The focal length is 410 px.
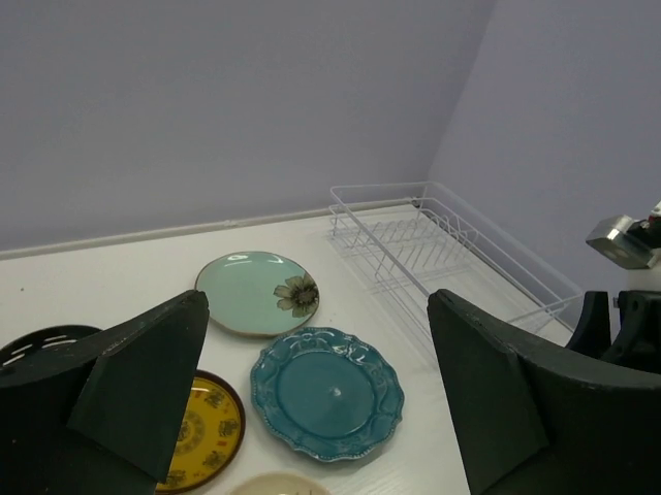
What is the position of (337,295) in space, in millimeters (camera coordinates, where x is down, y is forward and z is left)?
(74, 714, -7)

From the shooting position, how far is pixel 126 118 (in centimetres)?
61.1

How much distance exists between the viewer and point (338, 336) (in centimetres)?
60.4

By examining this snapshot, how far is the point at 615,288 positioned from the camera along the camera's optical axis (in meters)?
0.765

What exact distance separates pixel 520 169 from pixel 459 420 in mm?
876

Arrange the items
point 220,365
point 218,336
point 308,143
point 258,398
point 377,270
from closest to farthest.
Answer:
point 258,398, point 220,365, point 218,336, point 377,270, point 308,143

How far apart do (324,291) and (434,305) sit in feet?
1.870

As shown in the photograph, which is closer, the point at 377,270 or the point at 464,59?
the point at 377,270

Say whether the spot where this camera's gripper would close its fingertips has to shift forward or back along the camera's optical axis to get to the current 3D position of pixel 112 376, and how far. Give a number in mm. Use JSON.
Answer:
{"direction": "back", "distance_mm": 63}

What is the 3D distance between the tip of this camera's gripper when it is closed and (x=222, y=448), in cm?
38.1

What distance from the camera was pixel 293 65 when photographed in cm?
70.3

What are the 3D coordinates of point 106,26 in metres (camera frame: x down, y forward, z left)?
(-0.300, 0.527, 0.299)

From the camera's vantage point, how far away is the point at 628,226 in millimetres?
303

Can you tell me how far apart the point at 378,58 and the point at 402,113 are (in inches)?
6.22

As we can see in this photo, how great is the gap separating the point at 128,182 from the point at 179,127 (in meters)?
0.126

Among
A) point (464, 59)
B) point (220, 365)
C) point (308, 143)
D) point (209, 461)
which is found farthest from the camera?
point (464, 59)

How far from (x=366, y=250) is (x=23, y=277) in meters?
0.587

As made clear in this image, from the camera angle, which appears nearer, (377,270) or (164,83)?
(164,83)

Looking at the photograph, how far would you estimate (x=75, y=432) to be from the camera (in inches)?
2.92

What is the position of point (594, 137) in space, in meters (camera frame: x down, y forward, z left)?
(-0.217, 0.748, -0.489)

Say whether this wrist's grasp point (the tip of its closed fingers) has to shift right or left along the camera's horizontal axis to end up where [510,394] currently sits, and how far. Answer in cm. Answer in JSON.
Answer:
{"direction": "right", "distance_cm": 4.4}

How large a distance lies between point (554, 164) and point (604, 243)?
23.03 inches

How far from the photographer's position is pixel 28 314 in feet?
1.754

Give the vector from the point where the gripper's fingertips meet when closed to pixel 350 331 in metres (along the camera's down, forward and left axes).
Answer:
(0.109, 0.498, -0.033)

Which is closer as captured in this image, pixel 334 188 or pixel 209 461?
pixel 209 461

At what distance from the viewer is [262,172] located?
2.654ft

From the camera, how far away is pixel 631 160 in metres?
0.708
